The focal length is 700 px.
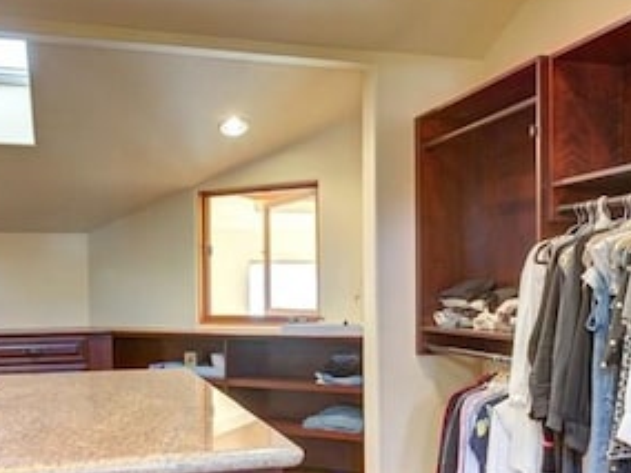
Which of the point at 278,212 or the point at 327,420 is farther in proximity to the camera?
the point at 278,212

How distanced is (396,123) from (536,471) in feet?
6.00

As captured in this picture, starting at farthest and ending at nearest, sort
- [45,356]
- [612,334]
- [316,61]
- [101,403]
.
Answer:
[45,356]
[316,61]
[612,334]
[101,403]

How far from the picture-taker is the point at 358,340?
3884 millimetres

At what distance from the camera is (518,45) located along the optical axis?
3334 mm

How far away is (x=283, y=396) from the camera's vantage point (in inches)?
164

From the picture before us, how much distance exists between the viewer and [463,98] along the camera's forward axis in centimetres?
301

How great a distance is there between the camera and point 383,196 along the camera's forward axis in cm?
344

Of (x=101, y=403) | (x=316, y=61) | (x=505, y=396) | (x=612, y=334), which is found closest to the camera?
(x=101, y=403)

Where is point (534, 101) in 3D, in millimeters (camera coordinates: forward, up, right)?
(2644, 484, 789)

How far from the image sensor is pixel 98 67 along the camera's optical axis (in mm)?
3395

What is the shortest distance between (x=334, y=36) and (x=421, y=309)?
131cm

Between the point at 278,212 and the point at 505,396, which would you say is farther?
the point at 278,212

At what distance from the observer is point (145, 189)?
4.59 metres

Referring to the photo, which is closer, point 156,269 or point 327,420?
point 327,420

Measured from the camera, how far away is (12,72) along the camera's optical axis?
12.7ft

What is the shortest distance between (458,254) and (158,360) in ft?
7.18

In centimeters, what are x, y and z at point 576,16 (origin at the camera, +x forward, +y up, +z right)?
(298, 88, 105)

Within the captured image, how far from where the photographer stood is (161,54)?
10.9 feet

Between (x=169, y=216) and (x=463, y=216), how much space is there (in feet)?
7.28

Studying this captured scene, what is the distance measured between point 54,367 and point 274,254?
1553 mm

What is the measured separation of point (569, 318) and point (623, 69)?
103 centimetres

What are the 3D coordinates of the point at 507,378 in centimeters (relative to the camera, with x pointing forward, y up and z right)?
(272, -55, 74)
